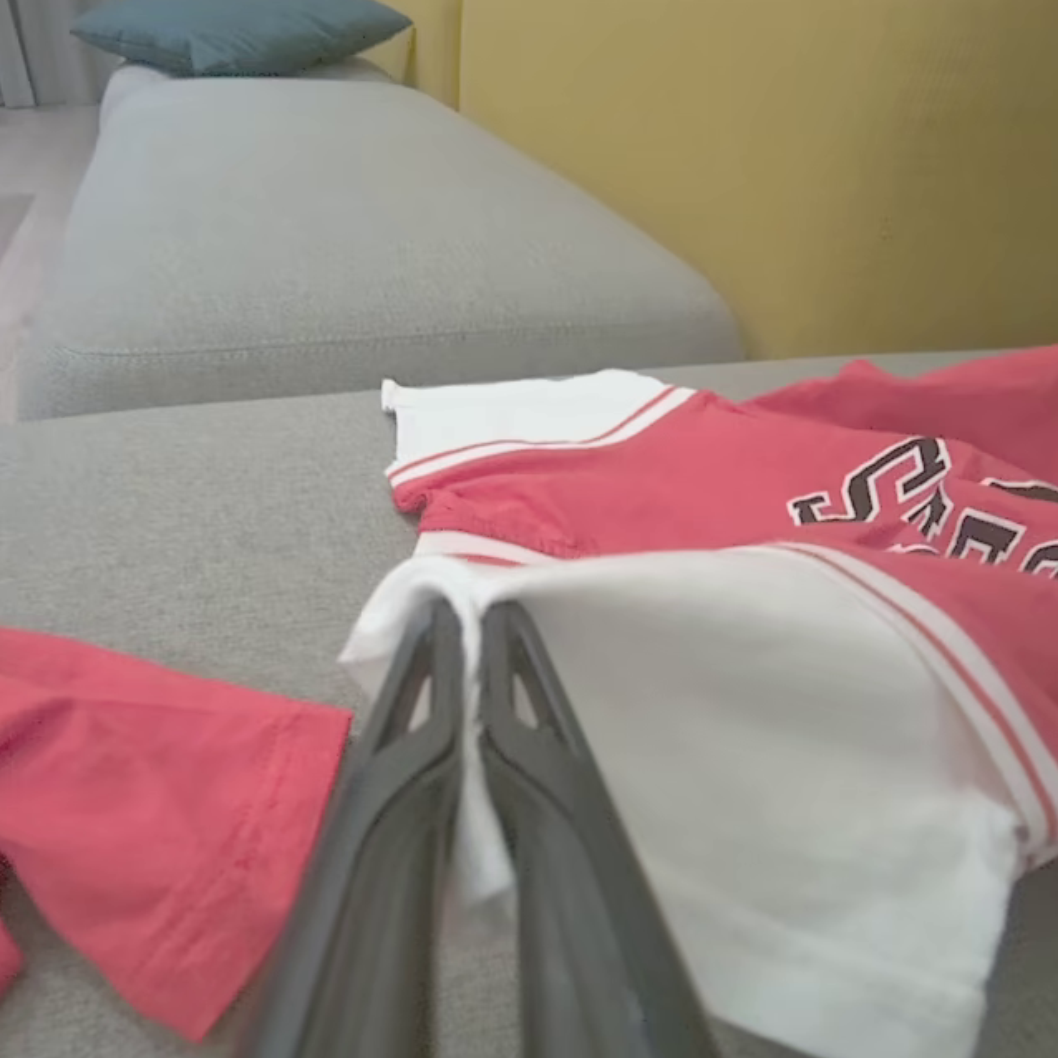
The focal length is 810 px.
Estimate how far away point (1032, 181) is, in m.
0.566
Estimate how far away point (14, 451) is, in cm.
35.5
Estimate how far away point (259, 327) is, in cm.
56.3
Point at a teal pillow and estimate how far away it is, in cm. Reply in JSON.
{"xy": [257, 24], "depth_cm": 140.2}
